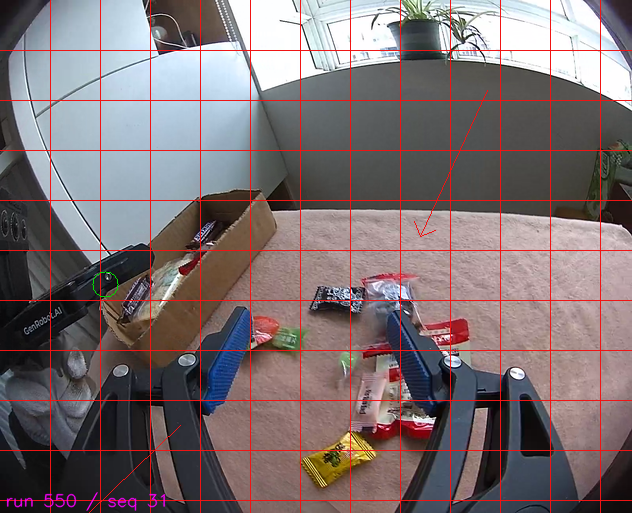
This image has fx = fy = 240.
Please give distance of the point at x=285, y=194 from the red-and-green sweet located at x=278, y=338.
approximately 28.9 inches
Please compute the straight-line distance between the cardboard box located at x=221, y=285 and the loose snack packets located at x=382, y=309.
approximately 7.2 inches
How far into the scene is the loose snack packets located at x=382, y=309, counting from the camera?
approximately 7.0 inches
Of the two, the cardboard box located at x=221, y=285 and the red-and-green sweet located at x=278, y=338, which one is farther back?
the cardboard box
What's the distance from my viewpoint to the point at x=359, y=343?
approximately 7.5 inches
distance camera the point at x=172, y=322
approximately 8.0 inches
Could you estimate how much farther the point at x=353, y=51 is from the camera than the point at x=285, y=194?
approximately 5.8 inches
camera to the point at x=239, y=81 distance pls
approximately 22.0 inches
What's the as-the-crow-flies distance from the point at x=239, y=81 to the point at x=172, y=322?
approximately 26.3 inches
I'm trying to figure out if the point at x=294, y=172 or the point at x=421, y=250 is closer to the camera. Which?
the point at x=421, y=250
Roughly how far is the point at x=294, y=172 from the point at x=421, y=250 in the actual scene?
approximately 26.0 inches
